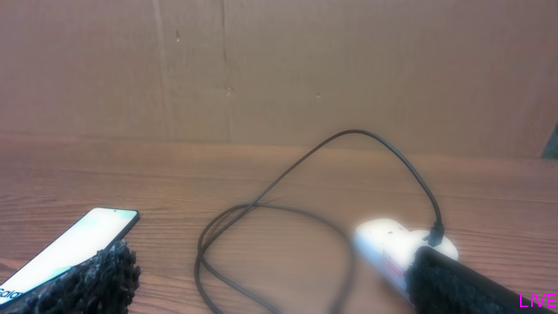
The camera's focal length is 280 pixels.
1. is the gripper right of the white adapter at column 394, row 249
no
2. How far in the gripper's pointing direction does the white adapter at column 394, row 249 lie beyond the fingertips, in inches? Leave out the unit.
5.8
